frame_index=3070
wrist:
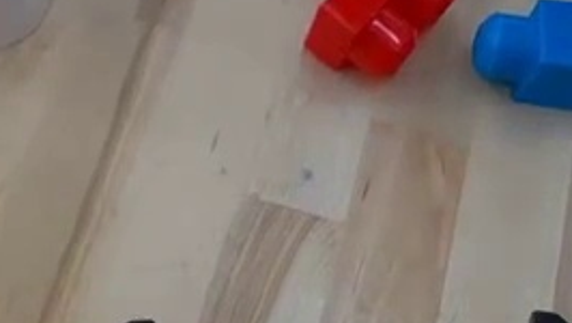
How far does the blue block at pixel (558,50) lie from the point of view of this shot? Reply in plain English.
11.0 inches or so.
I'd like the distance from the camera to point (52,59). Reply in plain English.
11.6 inches.
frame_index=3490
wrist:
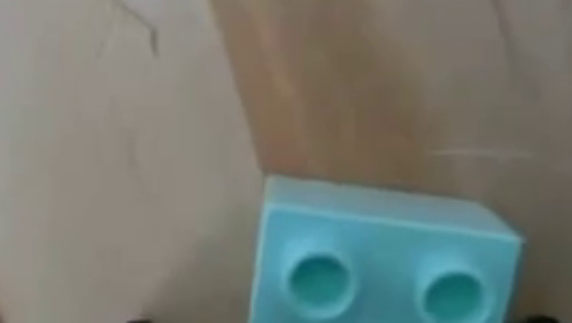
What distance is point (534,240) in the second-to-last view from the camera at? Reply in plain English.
Its depth is about 11.0 inches.
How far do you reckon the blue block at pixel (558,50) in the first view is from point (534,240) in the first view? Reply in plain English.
Around 3.0 inches, point to point.
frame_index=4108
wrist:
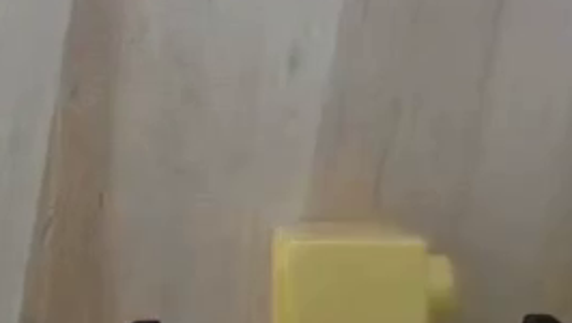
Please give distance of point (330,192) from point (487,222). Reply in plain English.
Best guess: 1.1 inches.
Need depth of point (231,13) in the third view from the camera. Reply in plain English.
Maybe 4.8 inches.
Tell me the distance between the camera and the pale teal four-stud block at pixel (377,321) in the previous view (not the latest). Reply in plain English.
It's about 3.1 inches away.
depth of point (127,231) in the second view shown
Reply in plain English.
It's roughly 3.8 inches from the lens.
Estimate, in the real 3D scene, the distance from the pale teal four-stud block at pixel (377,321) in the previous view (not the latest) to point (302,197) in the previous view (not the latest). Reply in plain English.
Best guess: 0.7 inches.
